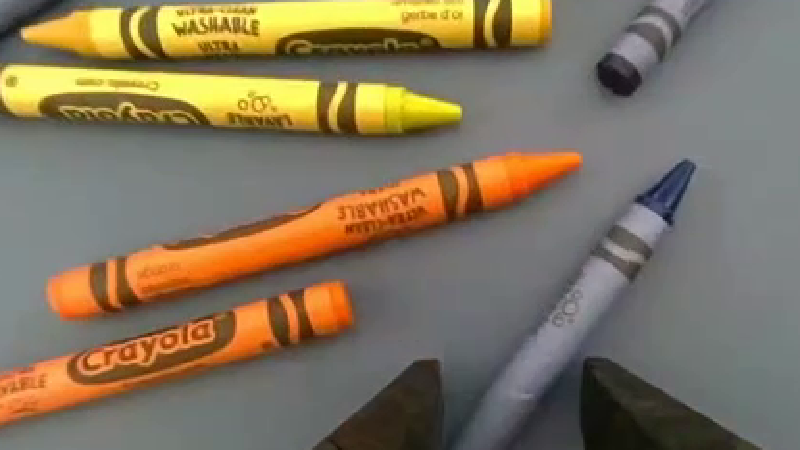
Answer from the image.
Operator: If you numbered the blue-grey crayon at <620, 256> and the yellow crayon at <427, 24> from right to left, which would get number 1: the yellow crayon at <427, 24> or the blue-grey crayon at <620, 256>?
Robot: The blue-grey crayon.
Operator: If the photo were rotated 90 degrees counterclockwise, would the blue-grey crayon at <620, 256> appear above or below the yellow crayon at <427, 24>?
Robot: Above.
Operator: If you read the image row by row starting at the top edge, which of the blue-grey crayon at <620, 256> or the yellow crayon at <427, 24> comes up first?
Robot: The yellow crayon.
